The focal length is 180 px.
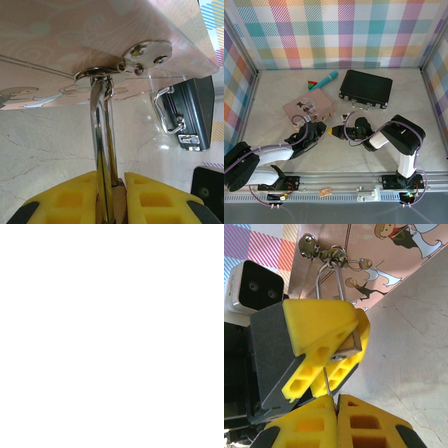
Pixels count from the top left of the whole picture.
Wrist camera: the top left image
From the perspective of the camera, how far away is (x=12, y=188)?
0.127 meters

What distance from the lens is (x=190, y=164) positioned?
52.9 cm

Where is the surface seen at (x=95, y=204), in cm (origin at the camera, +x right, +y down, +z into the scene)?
(-0.6, 3.2, 6.3)

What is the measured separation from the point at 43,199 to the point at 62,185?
0.035 feet

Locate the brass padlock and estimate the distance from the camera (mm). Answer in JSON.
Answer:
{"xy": [121, 205], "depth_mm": 70}

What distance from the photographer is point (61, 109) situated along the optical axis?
0.165 metres

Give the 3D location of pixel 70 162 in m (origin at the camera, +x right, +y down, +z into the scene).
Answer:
(-0.038, 0.047, 0.170)

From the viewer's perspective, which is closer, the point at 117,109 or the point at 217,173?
the point at 217,173

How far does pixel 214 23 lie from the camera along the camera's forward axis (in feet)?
1.736

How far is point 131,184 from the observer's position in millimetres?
75

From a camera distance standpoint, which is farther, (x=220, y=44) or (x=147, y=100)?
(x=220, y=44)

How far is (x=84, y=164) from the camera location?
18.4 centimetres

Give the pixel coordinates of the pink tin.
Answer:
(33, 51)

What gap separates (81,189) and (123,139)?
6.89 inches

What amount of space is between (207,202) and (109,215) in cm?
12.6

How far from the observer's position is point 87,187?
7.3 centimetres

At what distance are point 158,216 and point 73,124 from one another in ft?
0.428

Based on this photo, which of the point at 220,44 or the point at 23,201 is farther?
the point at 220,44

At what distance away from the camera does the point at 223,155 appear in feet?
2.287
